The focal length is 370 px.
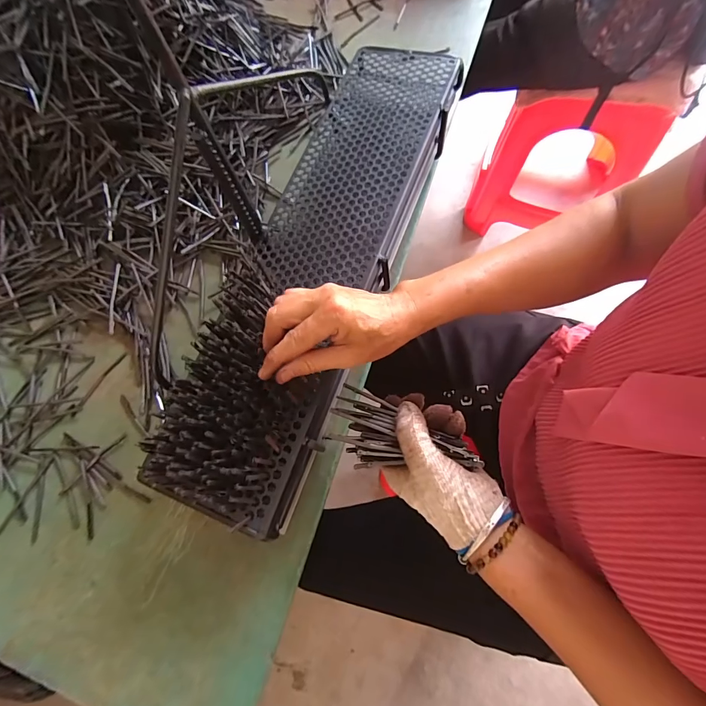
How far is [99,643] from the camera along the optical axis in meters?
0.376

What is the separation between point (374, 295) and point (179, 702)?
0.426 metres

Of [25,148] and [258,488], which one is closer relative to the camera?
[258,488]

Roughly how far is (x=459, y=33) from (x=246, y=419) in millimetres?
721

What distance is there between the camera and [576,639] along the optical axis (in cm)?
24.7

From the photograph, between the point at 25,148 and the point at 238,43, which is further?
the point at 238,43

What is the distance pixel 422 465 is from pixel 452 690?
877mm

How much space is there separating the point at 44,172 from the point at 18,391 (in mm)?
319

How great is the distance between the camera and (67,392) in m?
0.466

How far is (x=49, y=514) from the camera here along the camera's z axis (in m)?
0.422

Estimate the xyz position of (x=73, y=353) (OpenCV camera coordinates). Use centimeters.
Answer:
(-36.9, 0.1, 48.5)

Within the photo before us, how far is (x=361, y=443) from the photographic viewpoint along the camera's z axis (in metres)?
0.321

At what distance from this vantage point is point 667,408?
0.679ft

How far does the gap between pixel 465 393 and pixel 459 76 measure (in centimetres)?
42.3

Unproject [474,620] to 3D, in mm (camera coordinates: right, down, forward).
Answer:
(145, 320, 438)

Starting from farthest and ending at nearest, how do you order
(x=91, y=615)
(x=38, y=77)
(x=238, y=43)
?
(x=238, y=43) > (x=38, y=77) > (x=91, y=615)

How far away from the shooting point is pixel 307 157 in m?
0.454

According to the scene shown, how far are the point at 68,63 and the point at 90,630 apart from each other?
701 millimetres

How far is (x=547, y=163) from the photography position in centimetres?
125.5

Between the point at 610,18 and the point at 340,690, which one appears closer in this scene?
the point at 610,18

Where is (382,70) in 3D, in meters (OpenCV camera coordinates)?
(0.039, -0.377, 0.489)

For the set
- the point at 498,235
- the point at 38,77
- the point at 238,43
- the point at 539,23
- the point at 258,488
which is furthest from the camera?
the point at 498,235

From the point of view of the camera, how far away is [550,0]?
0.675 meters
